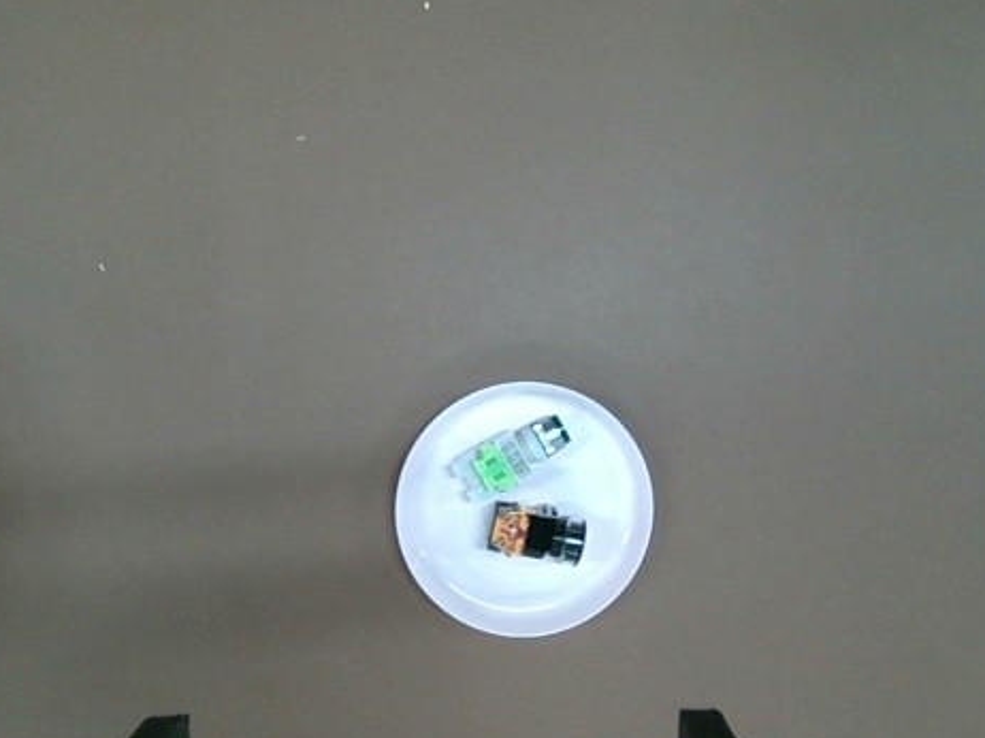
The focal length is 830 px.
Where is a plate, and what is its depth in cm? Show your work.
Position in the image: (595, 478)
Edges: (433, 600), (614, 419)
Apparent size = √((614 - 433)² + (600 - 419)²) = 256 px
Actual size ≈ 18.5 cm
Distance from the camera = focal length × actual size / apparent size = 830 × 18.5 / 256 = 60.0 cm
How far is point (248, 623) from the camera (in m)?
0.605
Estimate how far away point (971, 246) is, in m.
0.613
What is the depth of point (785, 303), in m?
0.609
